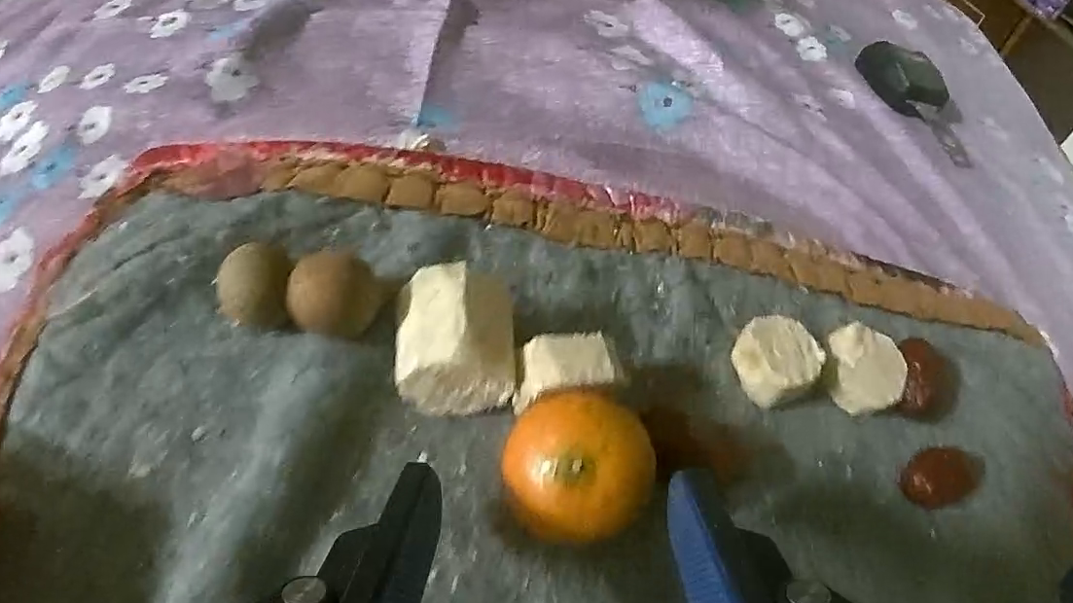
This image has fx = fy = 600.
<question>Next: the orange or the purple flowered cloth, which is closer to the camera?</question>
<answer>the orange</answer>
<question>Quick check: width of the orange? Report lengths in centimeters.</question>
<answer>approximately 3.2 cm</answer>
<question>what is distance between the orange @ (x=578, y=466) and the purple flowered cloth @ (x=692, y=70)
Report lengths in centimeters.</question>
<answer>approximately 20.8 cm</answer>
